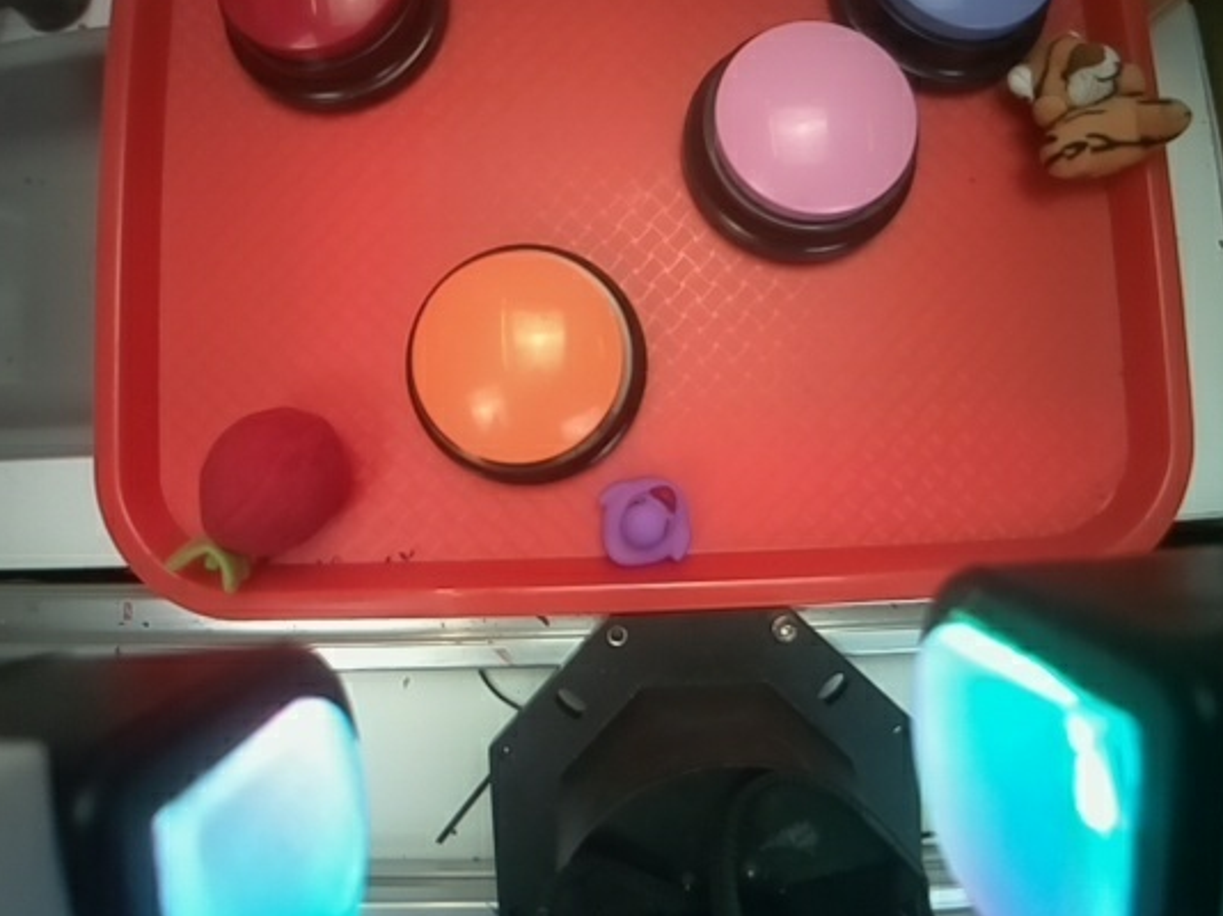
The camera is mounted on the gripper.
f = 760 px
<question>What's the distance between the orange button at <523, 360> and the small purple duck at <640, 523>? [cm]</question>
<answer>6.9 cm</answer>
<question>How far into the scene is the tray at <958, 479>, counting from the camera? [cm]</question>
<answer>28.6 cm</answer>
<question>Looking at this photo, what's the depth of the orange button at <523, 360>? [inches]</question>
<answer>10.0 in</answer>
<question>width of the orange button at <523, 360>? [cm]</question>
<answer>8.1 cm</answer>
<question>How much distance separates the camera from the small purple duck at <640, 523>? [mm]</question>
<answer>266 mm</answer>
